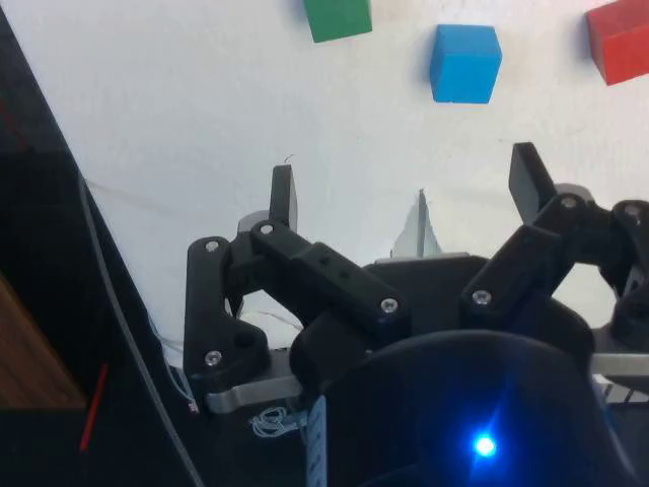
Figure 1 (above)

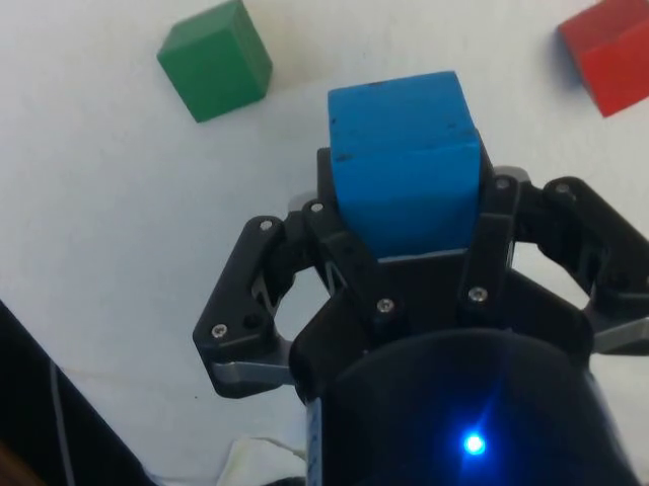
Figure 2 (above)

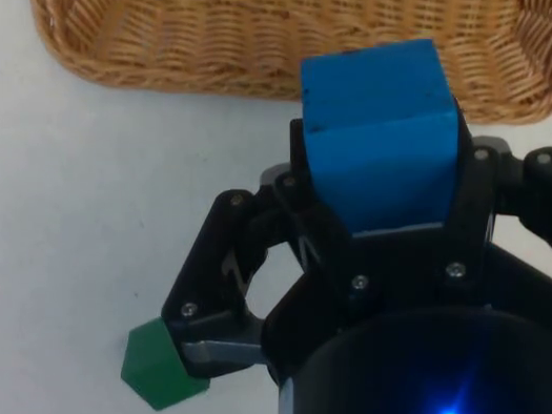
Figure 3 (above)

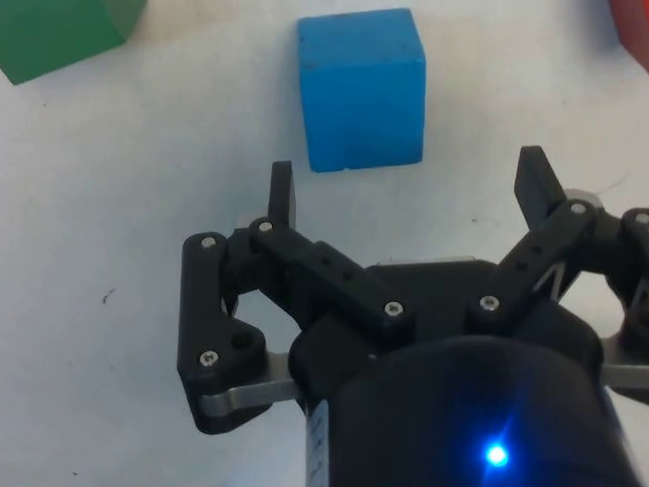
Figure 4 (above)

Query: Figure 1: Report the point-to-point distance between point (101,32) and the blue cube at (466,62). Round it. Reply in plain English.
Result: The distance is about 33 cm.
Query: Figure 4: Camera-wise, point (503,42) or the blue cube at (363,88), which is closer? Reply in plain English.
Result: The blue cube at (363,88) is closer.
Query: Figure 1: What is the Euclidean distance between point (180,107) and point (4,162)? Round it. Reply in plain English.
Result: It comes to 90 cm.
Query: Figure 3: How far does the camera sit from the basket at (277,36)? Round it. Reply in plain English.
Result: 36 cm.
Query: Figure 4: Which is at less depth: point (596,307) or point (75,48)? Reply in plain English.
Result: Point (75,48), it seems.
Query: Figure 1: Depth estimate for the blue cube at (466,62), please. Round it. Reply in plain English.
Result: It's 53 cm away.
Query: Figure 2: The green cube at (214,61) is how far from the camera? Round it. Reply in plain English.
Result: Somewhere near 37 cm.
